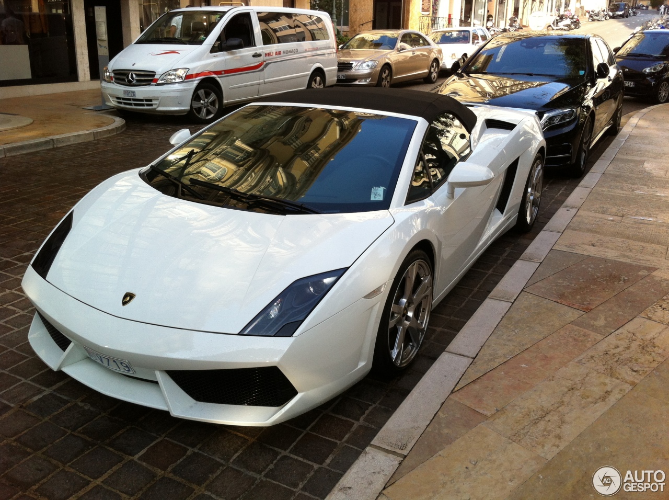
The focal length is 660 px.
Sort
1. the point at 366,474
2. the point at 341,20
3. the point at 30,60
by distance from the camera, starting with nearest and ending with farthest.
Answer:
the point at 366,474
the point at 30,60
the point at 341,20

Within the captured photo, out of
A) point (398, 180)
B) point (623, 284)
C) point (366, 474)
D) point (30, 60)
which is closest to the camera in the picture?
point (366, 474)

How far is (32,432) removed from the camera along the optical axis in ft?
10.3

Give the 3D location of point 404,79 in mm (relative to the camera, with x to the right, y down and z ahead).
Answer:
(1875, -4571, 17688)

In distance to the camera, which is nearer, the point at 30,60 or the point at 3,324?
the point at 3,324

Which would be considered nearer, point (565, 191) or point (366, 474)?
point (366, 474)

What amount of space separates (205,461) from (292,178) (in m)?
1.64

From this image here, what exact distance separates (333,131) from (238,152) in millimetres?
615

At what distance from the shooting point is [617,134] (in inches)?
459

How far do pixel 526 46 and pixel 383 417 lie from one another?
7610 mm

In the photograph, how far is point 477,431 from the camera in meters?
3.25

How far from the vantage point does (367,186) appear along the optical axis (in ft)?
12.3

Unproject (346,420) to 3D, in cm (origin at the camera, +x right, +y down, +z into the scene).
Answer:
(6, 87, 336)

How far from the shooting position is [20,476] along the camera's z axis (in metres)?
2.84

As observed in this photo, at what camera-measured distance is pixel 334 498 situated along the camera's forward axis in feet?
9.12

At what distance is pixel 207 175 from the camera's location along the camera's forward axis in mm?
4000

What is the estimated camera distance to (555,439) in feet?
10.5

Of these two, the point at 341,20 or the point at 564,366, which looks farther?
the point at 341,20

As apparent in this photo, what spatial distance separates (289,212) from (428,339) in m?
1.34

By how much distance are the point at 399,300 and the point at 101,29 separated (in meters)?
11.0

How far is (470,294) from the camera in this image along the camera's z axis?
4.93 metres

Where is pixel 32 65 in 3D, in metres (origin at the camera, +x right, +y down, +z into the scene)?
(-6.72, -4.11, 14.65)

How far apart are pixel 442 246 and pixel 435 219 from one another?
0.76ft
